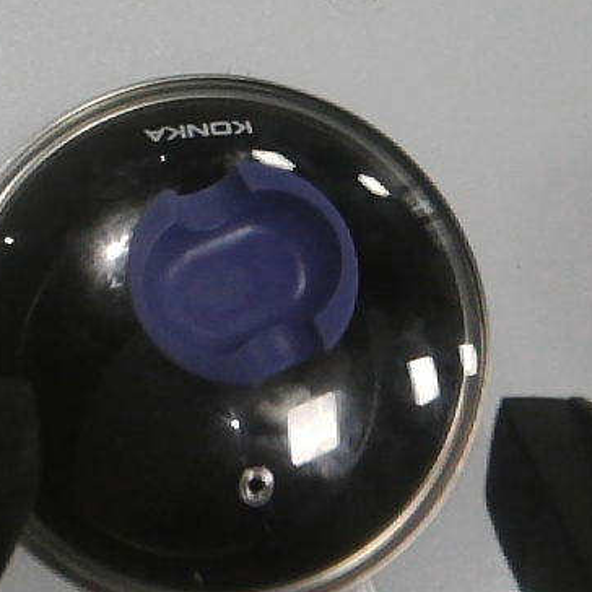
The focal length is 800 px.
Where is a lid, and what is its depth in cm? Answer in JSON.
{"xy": [226, 282], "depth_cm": 21.0}
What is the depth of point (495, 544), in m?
0.328
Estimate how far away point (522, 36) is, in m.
0.409
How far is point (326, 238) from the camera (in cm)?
21.4
